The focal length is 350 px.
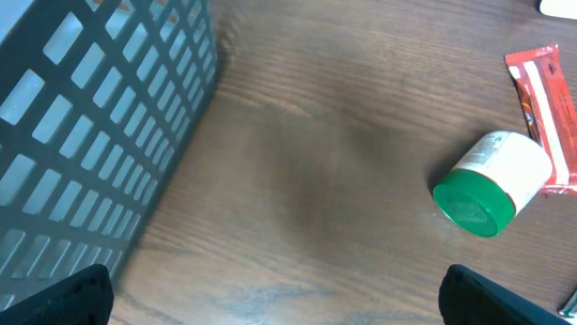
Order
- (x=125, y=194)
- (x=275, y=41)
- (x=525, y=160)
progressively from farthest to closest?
(x=275, y=41) > (x=525, y=160) > (x=125, y=194)

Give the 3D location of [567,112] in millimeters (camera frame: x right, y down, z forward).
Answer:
(293, -52, 374)

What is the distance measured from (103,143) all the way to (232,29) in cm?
28.8

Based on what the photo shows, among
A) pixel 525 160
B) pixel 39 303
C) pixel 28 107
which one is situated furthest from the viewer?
pixel 525 160

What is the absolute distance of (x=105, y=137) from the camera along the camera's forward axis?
22.5cm

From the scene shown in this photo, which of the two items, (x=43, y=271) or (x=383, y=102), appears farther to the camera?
(x=383, y=102)

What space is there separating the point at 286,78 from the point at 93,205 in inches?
10.53

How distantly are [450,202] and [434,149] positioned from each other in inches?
2.91

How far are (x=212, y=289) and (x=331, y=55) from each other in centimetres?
30.6

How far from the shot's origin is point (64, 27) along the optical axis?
0.545 ft

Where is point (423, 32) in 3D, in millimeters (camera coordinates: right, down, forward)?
(170, -164, 443)

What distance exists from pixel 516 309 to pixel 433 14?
46.3 cm

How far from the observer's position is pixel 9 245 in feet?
0.58

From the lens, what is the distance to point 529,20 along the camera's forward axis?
0.44m

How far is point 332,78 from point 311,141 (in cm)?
8.8

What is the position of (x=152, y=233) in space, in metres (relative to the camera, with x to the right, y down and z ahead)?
(-0.146, 0.076, 0.365)

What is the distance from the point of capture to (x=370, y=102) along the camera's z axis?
411 mm

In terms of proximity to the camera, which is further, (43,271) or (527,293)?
(527,293)

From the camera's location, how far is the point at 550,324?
65mm

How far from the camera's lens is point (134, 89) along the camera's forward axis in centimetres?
23.7

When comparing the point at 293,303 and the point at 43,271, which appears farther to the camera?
the point at 293,303

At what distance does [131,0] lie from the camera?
8.03 inches

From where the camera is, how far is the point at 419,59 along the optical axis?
429 millimetres
